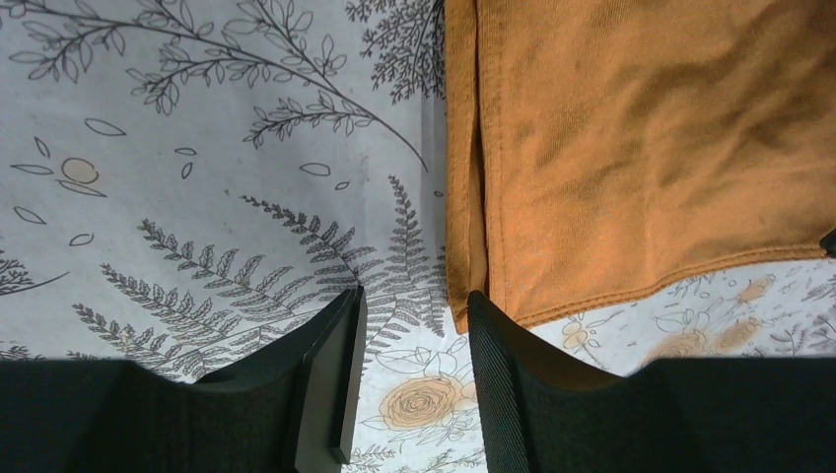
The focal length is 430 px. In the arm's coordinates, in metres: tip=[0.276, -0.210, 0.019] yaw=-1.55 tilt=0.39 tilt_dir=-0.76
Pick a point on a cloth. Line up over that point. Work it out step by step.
Cloth: pixel (643, 110)
Spot straight below the gripper: (408, 281)
Offset right in the picture ≈ 0.076 m
Offset up in the picture ≈ 0.058 m
Picture right, in the arm's axes = (cos(yaw), sin(yaw)) = (cos(-1.55), sin(-1.55)) = (0.021, -1.000)
Picture up, in the arm's axes = (-sin(yaw), cos(yaw)) = (1.000, 0.021)
Move = offset right * picture right + offset up * picture up = 0.076 * (0.021, -1.000) + 0.058 * (1.000, 0.021) = (0.060, -0.075) m
Goal = tip + move = (0.276, -0.210) + (0.060, -0.075) = (0.336, -0.285) m
Distance to move = sqrt(0.060^2 + (-0.075)^2) = 0.096 m
Lined up to begin with (within 0.02 m)? 0.096 >= 0.02, so no
